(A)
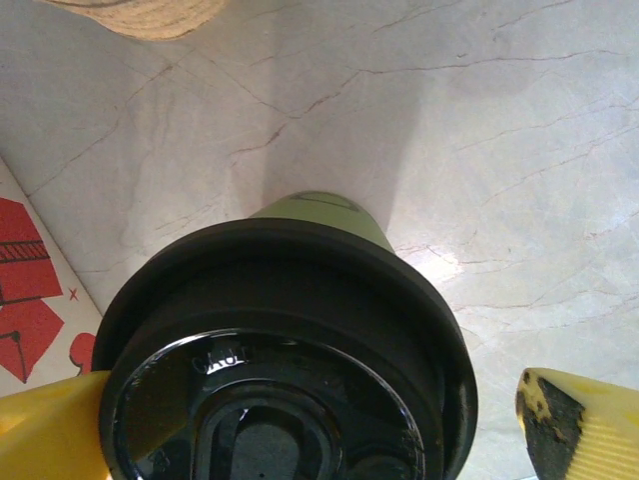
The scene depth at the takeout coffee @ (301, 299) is 7.6 cm.
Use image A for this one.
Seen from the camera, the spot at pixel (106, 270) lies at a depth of 20.3 cm.
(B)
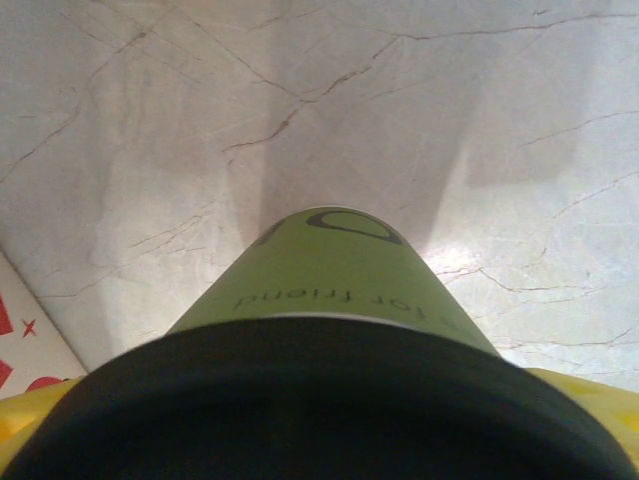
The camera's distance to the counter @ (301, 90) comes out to 13.0 cm.
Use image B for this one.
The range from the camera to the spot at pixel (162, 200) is 14.6 cm.
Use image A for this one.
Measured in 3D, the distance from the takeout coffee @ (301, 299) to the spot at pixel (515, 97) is 14.8 cm.
